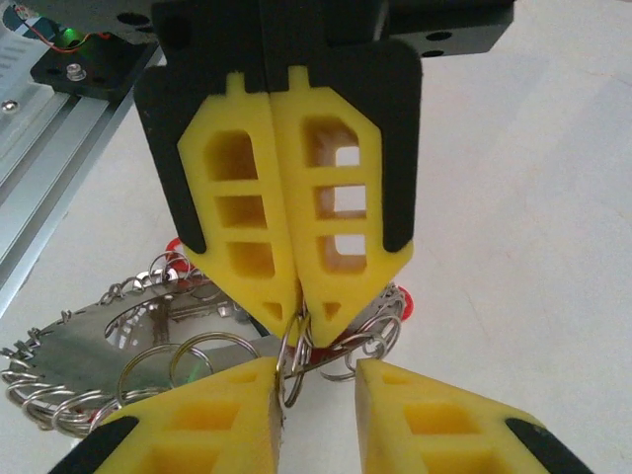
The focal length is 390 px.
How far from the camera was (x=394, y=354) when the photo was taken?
8.20 inches

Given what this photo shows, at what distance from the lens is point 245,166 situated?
0.288 feet

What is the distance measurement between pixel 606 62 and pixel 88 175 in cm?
49.3

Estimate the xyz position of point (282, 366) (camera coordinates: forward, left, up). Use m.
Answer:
(0.088, 0.007, -0.030)

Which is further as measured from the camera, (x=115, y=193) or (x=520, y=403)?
(x=115, y=193)

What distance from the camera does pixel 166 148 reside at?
7.7 centimetres

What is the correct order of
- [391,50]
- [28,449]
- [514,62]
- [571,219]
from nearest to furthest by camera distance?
[391,50]
[28,449]
[571,219]
[514,62]

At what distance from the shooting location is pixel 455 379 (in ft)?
0.670

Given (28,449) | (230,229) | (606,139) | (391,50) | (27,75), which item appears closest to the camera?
(391,50)

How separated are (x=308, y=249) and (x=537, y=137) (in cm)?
31.3

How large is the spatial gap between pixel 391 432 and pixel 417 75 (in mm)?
58

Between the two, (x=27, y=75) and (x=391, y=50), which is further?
(x=27, y=75)

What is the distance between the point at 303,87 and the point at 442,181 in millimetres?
235

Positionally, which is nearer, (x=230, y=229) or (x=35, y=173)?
(x=230, y=229)

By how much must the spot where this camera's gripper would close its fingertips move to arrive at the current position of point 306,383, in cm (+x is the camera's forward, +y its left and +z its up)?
(10.0, 0.5, -4.0)

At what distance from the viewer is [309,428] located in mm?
184

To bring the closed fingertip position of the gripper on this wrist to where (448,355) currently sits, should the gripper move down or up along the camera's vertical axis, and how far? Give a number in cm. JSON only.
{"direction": "down", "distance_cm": 3.1}

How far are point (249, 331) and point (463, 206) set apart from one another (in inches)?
6.65

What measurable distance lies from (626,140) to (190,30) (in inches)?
15.47

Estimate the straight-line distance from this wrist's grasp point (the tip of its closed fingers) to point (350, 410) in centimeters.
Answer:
11.1

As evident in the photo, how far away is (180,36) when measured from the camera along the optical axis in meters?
0.072

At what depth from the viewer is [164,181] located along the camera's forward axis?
8.1 cm

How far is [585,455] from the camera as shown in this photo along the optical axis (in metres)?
0.190

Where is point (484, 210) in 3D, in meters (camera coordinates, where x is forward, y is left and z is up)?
(0.270, -0.119, 0.018)

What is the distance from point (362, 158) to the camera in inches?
2.83

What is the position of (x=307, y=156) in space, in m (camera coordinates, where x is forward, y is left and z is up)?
(0.075, 0.001, 0.016)

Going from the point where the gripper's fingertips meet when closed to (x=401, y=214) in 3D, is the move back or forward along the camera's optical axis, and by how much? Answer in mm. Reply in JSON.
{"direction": "back", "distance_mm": 18}
